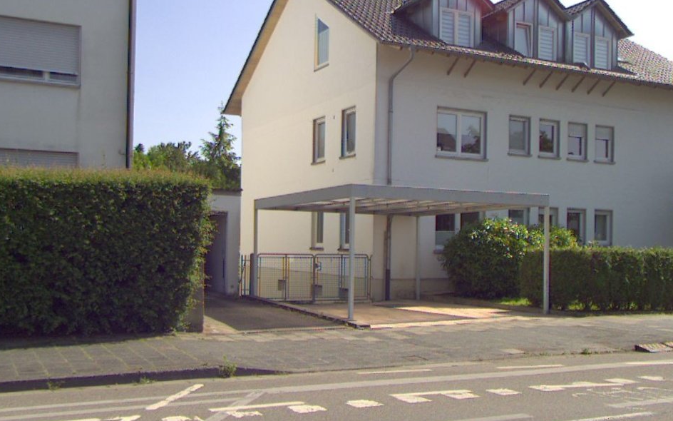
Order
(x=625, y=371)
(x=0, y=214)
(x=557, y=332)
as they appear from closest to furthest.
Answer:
(x=625, y=371) → (x=0, y=214) → (x=557, y=332)

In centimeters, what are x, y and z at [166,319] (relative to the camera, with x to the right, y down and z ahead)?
(-277, 170, 1120)

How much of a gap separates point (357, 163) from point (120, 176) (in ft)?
37.0

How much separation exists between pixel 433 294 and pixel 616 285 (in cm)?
479

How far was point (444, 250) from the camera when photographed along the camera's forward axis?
784 inches

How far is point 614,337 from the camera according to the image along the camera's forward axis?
12.0 metres

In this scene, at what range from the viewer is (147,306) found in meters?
10.9

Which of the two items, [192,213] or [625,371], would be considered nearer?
[625,371]

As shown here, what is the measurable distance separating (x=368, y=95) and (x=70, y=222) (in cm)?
1194

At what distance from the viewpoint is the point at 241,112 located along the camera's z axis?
29.3 metres

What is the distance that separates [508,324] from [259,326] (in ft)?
15.2

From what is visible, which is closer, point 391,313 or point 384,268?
point 391,313

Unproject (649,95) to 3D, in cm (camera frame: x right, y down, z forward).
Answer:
(1103, -389, 2597)

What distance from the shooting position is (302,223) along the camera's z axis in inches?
942

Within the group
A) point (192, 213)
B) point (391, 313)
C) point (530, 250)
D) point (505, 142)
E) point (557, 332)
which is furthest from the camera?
point (505, 142)

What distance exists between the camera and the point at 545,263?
654 inches

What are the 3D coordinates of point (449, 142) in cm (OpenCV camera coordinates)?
(387, -226, 2488)

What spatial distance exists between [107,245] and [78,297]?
0.85m

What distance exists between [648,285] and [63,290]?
13471mm

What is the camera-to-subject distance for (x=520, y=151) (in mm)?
22940

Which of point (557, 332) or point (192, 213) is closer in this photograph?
point (192, 213)

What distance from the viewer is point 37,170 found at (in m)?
9.64

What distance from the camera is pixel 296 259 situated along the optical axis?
24280 millimetres
